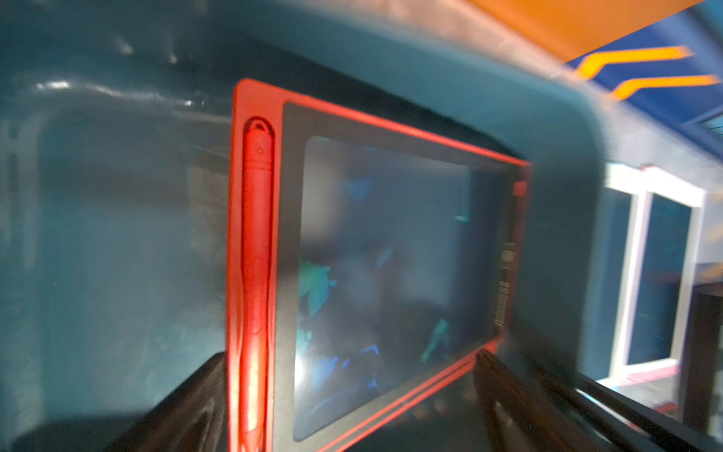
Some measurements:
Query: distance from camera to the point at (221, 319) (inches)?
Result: 6.2 in
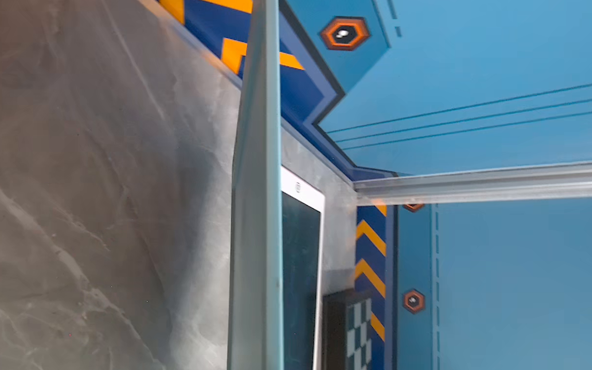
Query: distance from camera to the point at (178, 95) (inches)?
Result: 10.8 in
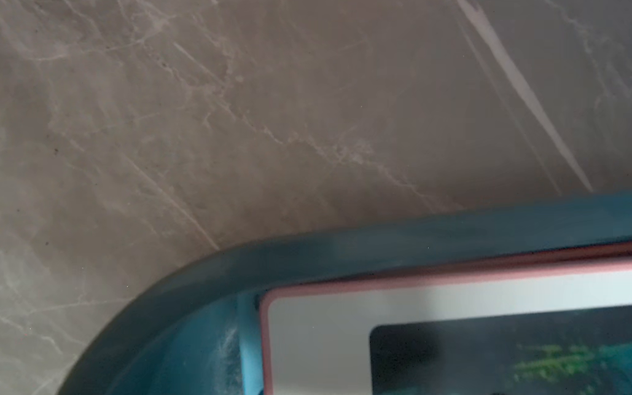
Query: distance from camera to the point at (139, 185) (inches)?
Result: 5.6 in
